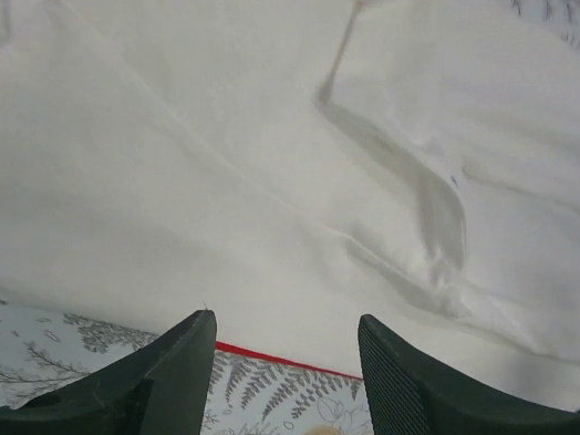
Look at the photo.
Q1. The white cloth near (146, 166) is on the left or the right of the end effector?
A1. Left, that's it.

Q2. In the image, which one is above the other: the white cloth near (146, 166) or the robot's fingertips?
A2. In the image, the white cloth near (146, 166) is above the robot's fingertips.

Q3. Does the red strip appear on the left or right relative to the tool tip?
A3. The answer is left.

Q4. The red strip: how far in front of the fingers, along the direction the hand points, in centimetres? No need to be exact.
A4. Approximately 4 centimetres.

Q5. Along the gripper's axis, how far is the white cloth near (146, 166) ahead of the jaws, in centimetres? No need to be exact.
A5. Roughly 9 centimetres ahead of the tips.

